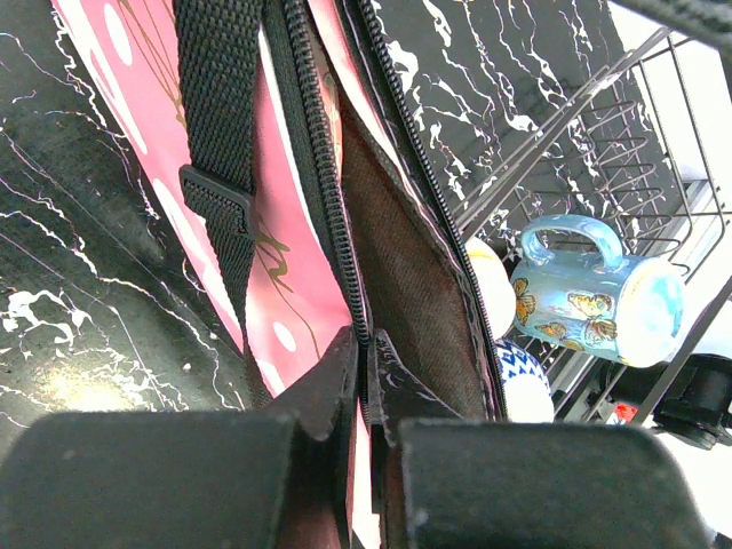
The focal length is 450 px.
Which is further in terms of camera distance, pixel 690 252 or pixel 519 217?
pixel 690 252

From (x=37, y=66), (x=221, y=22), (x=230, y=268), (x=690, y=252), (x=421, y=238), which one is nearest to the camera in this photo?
(x=221, y=22)

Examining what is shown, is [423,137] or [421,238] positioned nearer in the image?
[421,238]

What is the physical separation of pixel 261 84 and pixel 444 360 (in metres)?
0.099

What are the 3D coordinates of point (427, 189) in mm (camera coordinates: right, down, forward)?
(16, -24, 121)

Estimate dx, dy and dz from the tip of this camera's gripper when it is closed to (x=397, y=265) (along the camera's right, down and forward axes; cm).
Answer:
(1.1, -2.3, -1.3)

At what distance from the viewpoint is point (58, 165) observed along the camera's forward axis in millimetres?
261

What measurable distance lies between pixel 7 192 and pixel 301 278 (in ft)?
0.725

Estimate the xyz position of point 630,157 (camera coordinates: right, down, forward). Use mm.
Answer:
(306, -141, 514)

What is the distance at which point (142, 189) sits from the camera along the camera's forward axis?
0.283m

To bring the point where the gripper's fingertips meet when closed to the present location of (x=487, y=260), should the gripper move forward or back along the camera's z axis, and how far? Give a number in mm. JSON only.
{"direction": "forward", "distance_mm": 184}

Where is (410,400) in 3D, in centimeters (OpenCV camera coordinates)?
(0.8, 2.3, 8.5)

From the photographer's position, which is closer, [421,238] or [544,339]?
[421,238]

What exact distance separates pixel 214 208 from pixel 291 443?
10.8 cm

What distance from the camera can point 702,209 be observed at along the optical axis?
0.601m

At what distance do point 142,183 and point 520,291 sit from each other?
312 mm

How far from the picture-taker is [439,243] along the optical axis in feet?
0.421

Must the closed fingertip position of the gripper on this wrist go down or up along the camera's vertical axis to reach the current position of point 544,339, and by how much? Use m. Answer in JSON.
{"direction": "down", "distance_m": 0.035}

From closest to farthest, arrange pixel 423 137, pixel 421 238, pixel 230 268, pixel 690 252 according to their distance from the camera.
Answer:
pixel 421 238 < pixel 230 268 < pixel 423 137 < pixel 690 252

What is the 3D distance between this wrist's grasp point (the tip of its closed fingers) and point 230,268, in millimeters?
52

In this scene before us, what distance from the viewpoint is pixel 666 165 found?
0.552m

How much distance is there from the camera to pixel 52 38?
0.252 meters

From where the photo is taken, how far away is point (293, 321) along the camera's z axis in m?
0.161

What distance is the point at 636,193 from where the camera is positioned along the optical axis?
1.731 feet

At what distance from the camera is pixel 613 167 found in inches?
19.59

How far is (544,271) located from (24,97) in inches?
15.15

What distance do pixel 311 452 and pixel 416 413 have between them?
3.9cm
